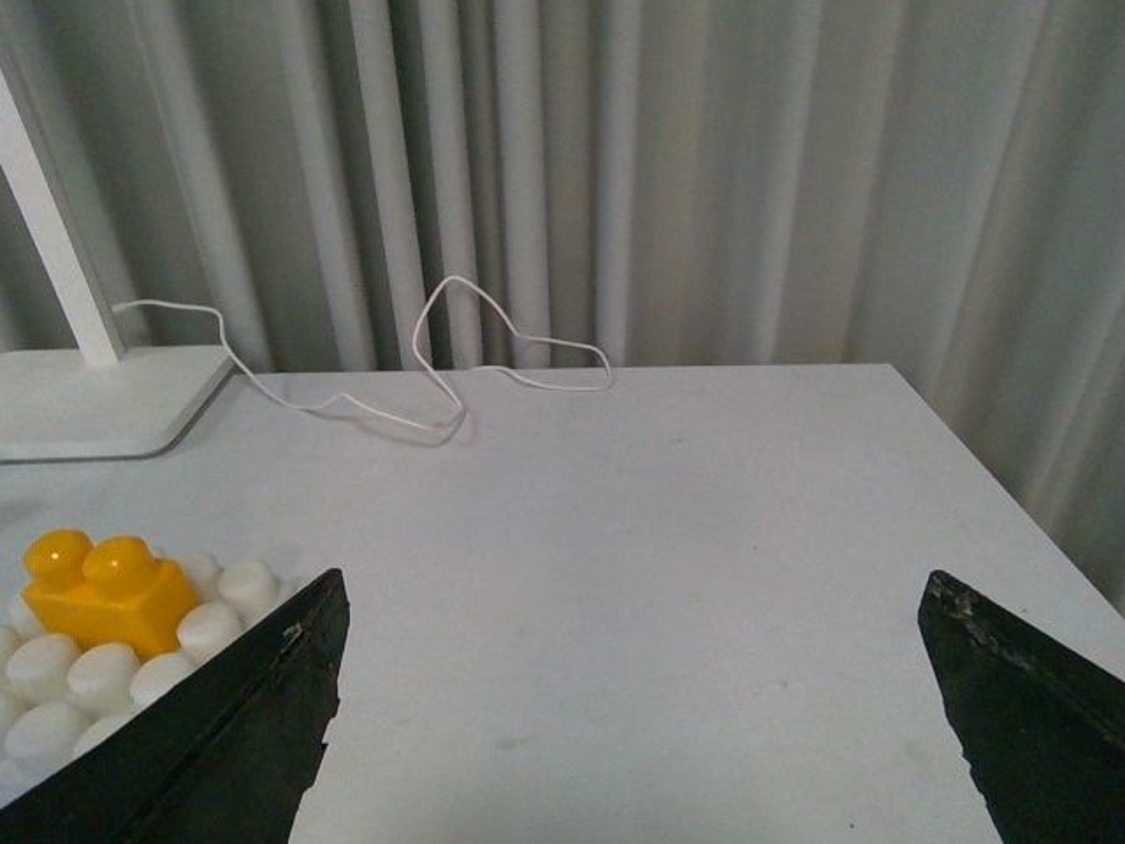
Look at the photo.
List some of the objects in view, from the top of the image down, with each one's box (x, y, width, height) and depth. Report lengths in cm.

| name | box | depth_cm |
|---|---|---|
| white stand | [0, 72, 232, 389] | 54.5 |
| yellow toy brick | [23, 529, 176, 130] | 30.4 |

